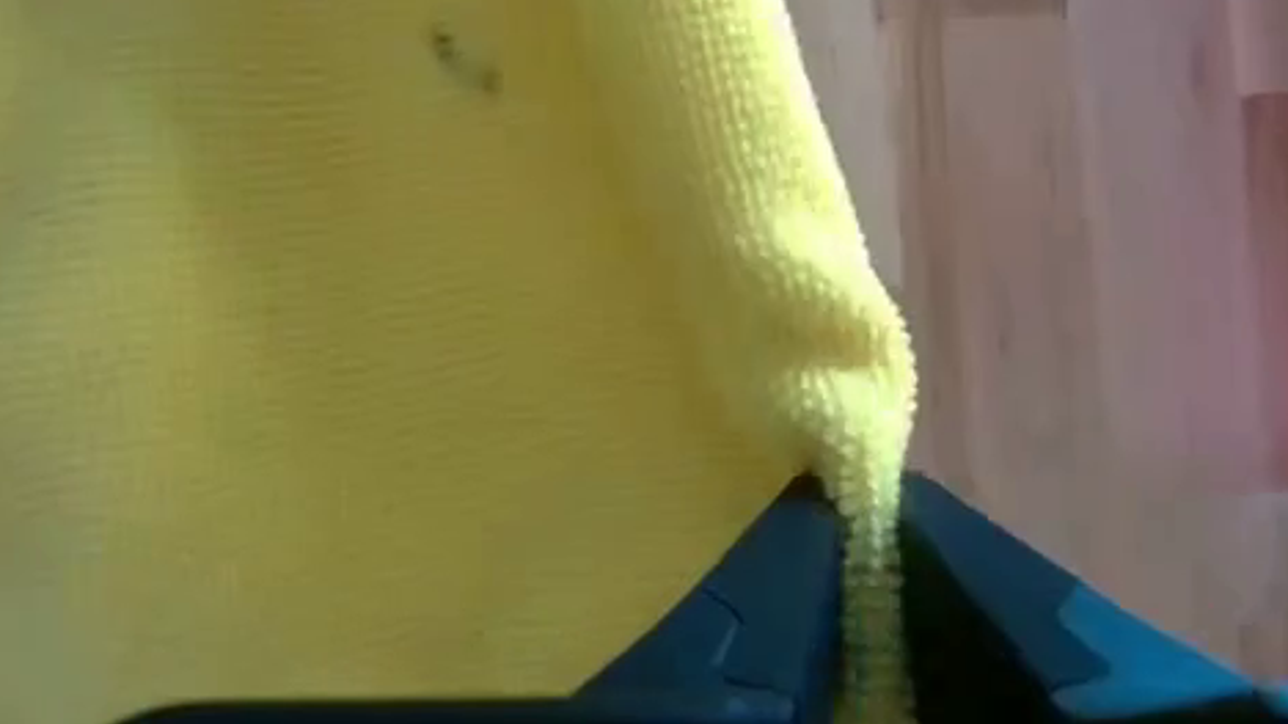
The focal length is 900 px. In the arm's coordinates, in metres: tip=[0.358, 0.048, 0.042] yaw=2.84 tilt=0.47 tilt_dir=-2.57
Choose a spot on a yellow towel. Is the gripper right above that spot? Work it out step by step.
Yellow towel: at (865, 422)
Spot straight below the gripper: (748, 464)
Error right in the picture: about -0.005 m, after correcting for the viewing angle (in raw pixels, the point is right of the landing spot)
Error up in the picture: about 0.011 m
Picture right, in the arm's axes = (cos(yaw), sin(yaw)) = (cos(2.84), sin(2.84)) = (-0.955, 0.297)
Picture up, in the arm's axes = (-sin(yaw), cos(yaw)) = (-0.297, -0.955)
Move = error right * picture right + error up * picture up = -0.005 * (-0.955, 0.297) + 0.011 * (-0.297, -0.955) = (0.002, -0.012) m
Goal = tip + move = (0.358, 0.048) + (0.002, -0.012) = (0.360, 0.036) m
Distance to move = sqrt(0.002^2 + (-0.012)^2) = 0.012 m
Lined up (within 0.02 m)? 0.012 < 0.02, so yes
